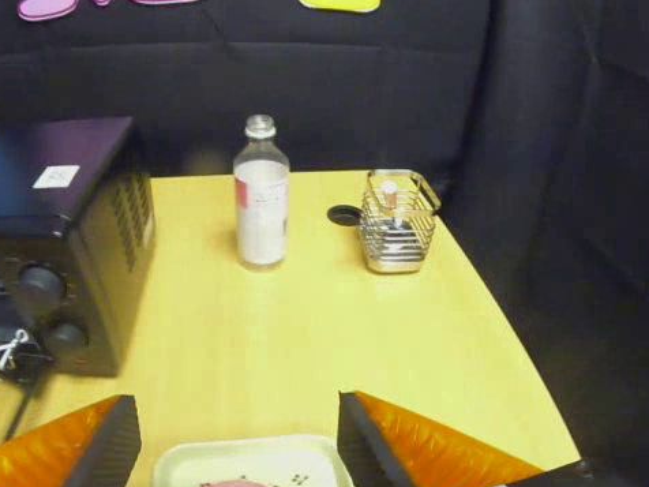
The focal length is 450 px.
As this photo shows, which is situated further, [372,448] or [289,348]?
[289,348]

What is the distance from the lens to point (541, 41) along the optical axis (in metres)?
0.729

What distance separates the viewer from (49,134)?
39.3cm

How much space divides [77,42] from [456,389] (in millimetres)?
831

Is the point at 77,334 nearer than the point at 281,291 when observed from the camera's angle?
Yes

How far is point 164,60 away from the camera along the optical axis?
0.705 metres

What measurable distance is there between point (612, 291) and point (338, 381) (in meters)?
0.638

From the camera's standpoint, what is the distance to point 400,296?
1.609 ft

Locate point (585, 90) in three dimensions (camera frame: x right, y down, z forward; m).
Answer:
(0.515, -0.314, 0.698)

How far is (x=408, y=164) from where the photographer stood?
3.240ft

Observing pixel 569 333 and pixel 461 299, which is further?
pixel 569 333

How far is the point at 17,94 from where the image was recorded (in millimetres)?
656

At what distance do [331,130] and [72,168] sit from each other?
0.630m

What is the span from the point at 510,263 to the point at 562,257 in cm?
15.7

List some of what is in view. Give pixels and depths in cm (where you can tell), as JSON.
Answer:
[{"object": "wooden table", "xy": [252, 343], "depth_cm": 42.3}, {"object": "clear bottle", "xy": [259, 195]}, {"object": "small dark disc", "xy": [345, 216], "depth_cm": 62.5}, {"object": "small wire basket", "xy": [398, 224]}]

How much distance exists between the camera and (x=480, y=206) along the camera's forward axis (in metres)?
1.017

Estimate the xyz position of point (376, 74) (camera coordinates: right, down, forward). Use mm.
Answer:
(117, -379, 828)

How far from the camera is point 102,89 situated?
705 millimetres
